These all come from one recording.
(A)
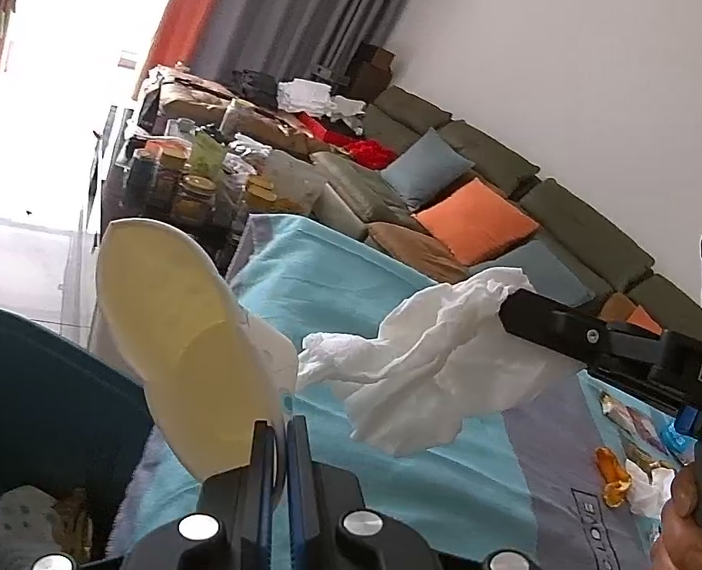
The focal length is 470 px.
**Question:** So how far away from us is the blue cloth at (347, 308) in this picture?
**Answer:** 14.5 inches

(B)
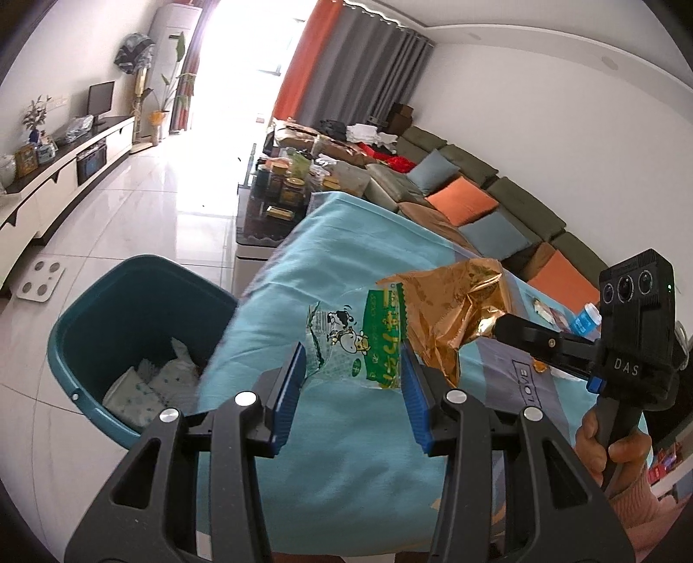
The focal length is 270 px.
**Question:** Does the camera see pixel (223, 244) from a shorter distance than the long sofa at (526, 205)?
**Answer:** Yes

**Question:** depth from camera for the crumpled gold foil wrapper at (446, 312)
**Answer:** 6.9 inches

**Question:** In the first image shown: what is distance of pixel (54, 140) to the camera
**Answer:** 77.9 inches

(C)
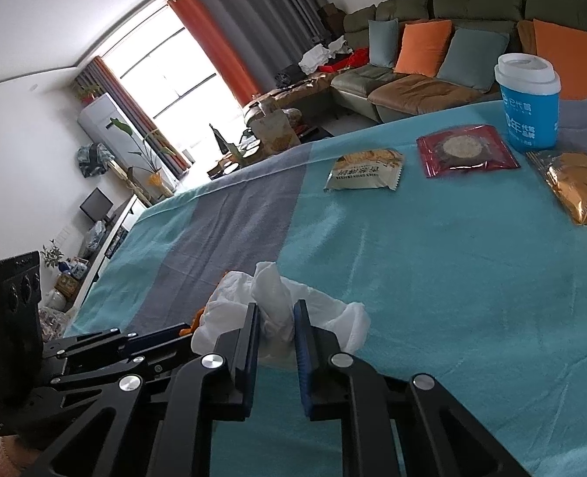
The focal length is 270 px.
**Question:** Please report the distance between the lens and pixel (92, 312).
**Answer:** 11.8 inches

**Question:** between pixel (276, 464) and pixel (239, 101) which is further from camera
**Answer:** Pixel (239, 101)

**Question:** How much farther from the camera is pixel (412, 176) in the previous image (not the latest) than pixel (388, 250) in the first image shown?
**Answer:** 16.4 inches

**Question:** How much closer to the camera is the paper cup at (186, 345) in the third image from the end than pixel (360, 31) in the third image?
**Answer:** 67.4 inches

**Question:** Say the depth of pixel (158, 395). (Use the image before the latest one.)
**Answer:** 9.4 inches

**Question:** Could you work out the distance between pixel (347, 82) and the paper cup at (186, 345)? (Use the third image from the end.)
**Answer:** 140.4 inches

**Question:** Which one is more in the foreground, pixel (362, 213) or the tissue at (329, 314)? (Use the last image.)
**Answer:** The tissue at (329, 314)

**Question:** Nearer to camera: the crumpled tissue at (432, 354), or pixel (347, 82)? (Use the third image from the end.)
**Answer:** The crumpled tissue at (432, 354)

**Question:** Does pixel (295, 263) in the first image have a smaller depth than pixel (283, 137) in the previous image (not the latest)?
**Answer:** Yes

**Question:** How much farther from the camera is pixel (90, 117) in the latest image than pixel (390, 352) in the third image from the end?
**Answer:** 84.4 inches

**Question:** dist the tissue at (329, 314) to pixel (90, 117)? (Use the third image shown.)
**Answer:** 143.5 inches

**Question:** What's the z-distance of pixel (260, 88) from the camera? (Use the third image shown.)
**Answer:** 119.5 inches

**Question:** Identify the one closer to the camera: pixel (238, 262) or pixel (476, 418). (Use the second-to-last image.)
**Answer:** Pixel (476, 418)

